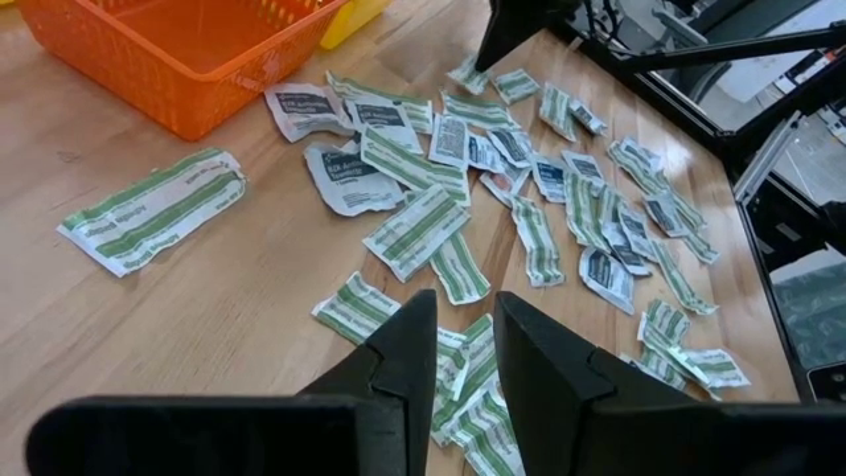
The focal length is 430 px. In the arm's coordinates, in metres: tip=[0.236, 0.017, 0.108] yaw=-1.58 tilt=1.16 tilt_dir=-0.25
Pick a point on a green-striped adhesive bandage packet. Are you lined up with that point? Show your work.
Green-striped adhesive bandage packet: pixel (139, 222)
Where the gripper would land if it went straight down: (323, 443)
Offset right in the image ≈ -0.105 m
Offset up in the image ≈ 0.079 m
Image right, in the arm's axes = (cos(yaw), sin(yaw)) = (cos(-1.58), sin(-1.58)) = (-0.009, -1.000)
Image up, in the arm's axes = (-sin(yaw), cos(yaw)) = (1.000, -0.009)
Move = offset right * image right + offset up * image up = -0.105 * (-0.009, -1.000) + 0.079 * (1.000, -0.009) = (0.080, 0.104) m
Target = tip + move = (0.236, 0.017) + (0.080, 0.104) = (0.316, 0.121) m
Length of the move = sqrt(0.080^2 + 0.104^2) = 0.131 m
Lined up (within 0.02 m)? 0.131 >= 0.02, so no
